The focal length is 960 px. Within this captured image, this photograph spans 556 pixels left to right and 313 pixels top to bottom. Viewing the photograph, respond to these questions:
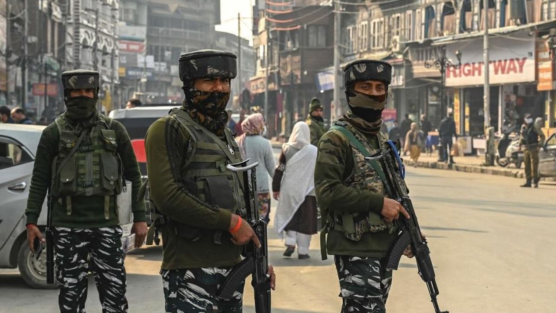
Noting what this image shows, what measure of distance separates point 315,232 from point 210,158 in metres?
6.47

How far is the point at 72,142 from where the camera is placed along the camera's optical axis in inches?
224

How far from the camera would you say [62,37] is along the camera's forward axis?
76062 millimetres

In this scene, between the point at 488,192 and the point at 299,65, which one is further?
the point at 299,65

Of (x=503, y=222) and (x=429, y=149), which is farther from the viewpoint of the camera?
(x=429, y=149)

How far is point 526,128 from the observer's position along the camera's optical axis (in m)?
22.3

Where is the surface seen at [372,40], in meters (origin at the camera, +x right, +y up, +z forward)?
(5.36, 6.59, 54.62)

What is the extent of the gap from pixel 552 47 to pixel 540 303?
26741mm

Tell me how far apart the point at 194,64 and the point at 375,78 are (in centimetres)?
113

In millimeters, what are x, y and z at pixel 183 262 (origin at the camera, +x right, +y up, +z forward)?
(-404, -454, 4117)

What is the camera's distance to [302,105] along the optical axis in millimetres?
68250

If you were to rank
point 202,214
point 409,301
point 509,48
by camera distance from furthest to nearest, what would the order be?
point 509,48 > point 409,301 > point 202,214

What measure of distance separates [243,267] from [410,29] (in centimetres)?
4486

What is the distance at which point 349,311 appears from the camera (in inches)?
191

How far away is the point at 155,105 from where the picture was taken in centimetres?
1325

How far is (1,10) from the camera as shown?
47.6 meters

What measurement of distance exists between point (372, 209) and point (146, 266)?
596cm

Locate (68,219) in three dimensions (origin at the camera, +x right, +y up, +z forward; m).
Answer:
(-1.21, -0.36, 5.55)

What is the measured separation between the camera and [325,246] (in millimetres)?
5027

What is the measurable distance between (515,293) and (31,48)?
54.0m

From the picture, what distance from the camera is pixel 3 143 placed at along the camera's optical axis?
8.67 m

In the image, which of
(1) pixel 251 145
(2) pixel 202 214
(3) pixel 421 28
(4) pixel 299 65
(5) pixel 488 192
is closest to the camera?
(2) pixel 202 214

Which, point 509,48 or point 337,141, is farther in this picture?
point 509,48
